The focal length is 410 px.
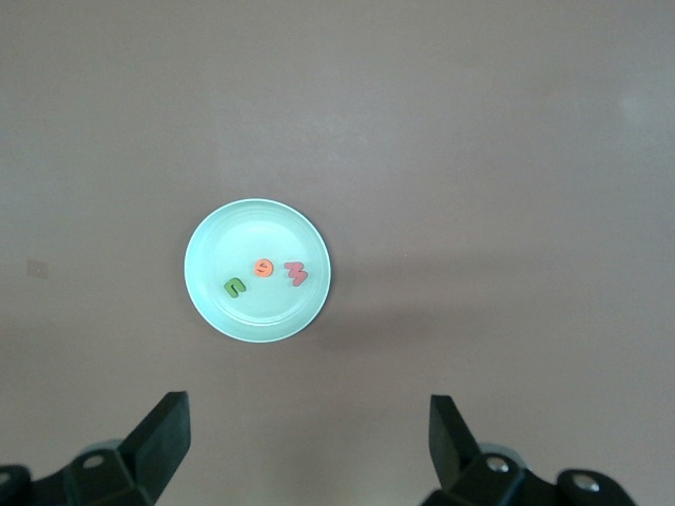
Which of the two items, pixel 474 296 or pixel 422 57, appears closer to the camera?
pixel 422 57

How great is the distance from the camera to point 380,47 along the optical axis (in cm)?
53.0

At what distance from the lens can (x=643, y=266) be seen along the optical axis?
1.848ft

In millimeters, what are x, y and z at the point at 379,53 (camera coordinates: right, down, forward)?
(51, -263, 530)

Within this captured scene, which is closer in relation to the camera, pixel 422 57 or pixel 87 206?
pixel 422 57

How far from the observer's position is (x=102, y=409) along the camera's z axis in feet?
2.002

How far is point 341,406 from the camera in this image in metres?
0.601

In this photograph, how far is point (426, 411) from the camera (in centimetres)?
59.9

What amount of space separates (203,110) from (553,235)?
0.507 m

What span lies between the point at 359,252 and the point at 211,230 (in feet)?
0.670

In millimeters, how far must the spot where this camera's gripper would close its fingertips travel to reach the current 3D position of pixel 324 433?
491

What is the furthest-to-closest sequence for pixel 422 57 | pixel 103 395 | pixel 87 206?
pixel 103 395
pixel 87 206
pixel 422 57

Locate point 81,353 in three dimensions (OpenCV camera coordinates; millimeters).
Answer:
(-382, 147, 598)

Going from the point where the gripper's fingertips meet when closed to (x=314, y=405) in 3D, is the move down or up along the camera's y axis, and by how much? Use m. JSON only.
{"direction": "down", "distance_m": 0.163}

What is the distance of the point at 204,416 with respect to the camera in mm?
609

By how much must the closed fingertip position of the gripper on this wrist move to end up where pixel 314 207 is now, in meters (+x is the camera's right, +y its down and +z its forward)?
(-0.024, -0.125, 0.398)

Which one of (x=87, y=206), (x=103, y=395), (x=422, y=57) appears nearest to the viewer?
(x=422, y=57)

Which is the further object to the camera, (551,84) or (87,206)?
(87,206)

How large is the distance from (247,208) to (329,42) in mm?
242

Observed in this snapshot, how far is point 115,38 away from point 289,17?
23.2 centimetres

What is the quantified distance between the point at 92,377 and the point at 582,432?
0.733 metres

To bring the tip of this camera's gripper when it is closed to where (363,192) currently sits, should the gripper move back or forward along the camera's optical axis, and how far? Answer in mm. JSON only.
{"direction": "forward", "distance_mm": 394}

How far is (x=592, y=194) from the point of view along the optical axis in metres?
0.551

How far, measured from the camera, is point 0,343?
0.598 meters

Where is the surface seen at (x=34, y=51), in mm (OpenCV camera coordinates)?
(-407, -271, 538)

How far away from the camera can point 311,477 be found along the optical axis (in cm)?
61.9

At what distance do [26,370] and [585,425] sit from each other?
2.736 ft
